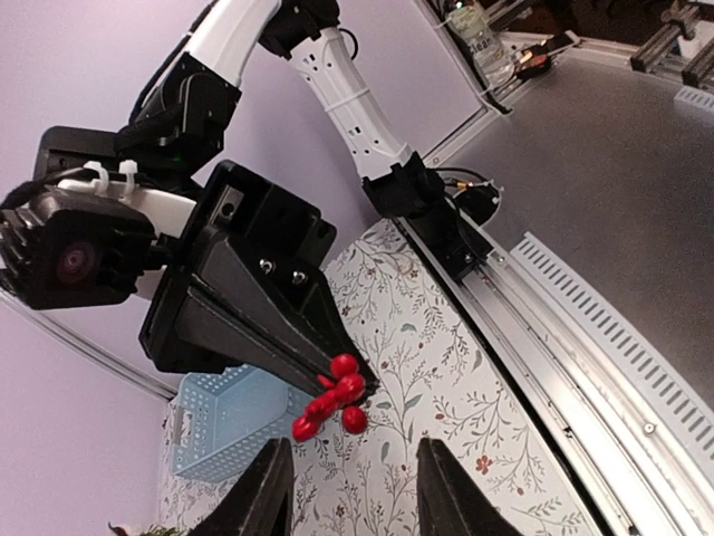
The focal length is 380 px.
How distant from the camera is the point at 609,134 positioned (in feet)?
1.474

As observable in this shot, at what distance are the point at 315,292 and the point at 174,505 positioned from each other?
0.694m

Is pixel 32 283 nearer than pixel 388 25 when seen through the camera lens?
Yes

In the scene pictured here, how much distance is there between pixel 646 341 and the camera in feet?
0.932

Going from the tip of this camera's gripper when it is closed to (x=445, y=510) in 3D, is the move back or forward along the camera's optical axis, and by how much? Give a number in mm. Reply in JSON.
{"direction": "back", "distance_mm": 27}

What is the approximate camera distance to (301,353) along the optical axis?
0.416 ft

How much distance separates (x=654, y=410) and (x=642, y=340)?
0.234ft

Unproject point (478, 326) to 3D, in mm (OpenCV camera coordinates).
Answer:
(153, 78, 447)

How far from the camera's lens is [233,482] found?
0.526m

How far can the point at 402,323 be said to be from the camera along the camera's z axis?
0.515 meters

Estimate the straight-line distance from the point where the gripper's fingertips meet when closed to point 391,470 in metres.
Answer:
0.347

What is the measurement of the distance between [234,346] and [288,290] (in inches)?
1.50

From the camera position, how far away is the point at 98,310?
0.723 m

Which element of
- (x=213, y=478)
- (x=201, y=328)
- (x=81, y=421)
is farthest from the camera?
(x=81, y=421)

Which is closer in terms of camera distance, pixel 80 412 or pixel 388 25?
pixel 388 25

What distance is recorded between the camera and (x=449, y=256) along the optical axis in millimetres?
515

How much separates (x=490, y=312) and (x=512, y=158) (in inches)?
10.90

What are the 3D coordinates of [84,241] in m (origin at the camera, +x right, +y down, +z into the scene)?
(-0.084, -0.007, 0.098)

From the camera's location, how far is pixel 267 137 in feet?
2.074

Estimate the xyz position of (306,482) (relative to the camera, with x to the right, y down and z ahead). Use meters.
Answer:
(-0.063, 0.291, 0.446)

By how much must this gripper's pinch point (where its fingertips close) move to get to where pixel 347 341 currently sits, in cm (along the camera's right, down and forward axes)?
(-0.3, -2.1, 5.6)

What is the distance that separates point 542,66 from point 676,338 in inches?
23.41

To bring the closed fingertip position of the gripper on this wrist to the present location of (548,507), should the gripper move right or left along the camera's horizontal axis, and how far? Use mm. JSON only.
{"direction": "right", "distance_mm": 171}

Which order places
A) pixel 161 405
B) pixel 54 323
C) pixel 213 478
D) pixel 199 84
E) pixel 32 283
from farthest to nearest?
1. pixel 161 405
2. pixel 54 323
3. pixel 213 478
4. pixel 199 84
5. pixel 32 283

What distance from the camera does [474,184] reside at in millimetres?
571

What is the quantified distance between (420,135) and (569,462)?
608 millimetres
